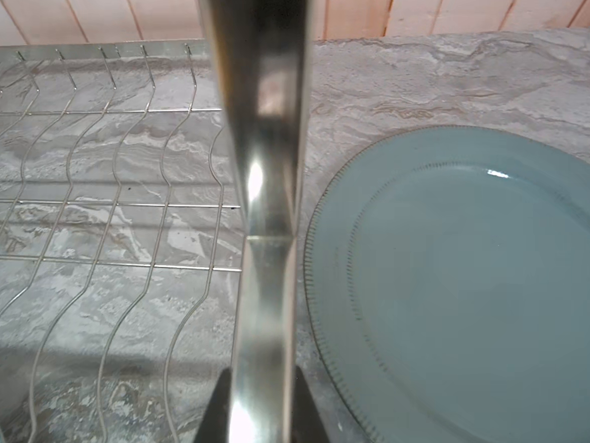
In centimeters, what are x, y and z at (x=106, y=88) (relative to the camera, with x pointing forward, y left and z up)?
(32.0, 19.5, 12.8)

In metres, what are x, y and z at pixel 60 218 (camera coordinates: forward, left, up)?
(0.254, 0.189, 0.003)

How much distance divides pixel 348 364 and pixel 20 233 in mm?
259

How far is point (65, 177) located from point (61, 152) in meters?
0.029

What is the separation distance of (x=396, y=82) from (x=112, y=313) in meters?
0.300

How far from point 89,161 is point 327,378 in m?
0.251

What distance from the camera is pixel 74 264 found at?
0.238 metres

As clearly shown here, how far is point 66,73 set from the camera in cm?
33.2

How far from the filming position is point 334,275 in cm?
21.8

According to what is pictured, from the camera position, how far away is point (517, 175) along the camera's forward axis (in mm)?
259

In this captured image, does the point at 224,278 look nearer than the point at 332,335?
No

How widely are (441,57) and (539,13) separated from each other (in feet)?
0.390

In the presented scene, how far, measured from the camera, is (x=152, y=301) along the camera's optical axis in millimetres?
227

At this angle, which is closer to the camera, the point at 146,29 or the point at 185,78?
the point at 185,78

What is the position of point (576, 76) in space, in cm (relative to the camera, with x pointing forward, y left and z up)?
(32.3, -24.8, 12.3)

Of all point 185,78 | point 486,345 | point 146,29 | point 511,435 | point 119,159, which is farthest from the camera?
point 146,29

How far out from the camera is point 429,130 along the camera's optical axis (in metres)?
0.268

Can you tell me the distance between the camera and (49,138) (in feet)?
0.955

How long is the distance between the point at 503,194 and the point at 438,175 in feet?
0.143

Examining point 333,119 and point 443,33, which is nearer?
point 333,119

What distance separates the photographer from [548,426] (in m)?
0.192

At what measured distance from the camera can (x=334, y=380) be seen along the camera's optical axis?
19.0cm

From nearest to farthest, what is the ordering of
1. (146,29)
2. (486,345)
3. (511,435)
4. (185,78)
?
(511,435), (486,345), (185,78), (146,29)
